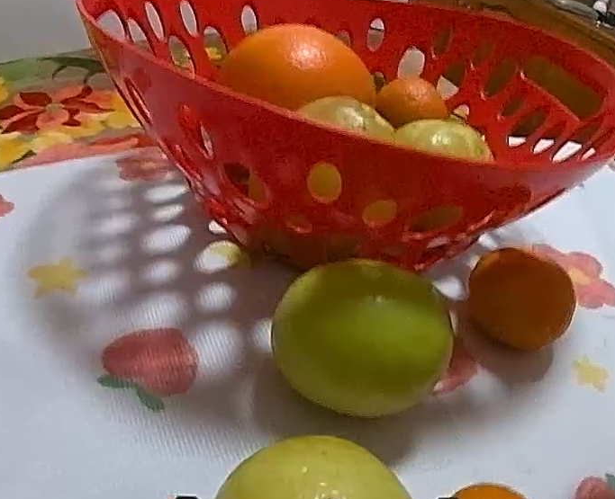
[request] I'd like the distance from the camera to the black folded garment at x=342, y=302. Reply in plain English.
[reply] This photo doesn't show any black folded garment.
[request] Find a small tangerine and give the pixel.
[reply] x=414, y=100
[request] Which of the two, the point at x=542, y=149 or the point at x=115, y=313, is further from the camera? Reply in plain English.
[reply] Comparing how far the point at x=542, y=149 and the point at x=115, y=313 are from the camera, the farther is the point at x=542, y=149.
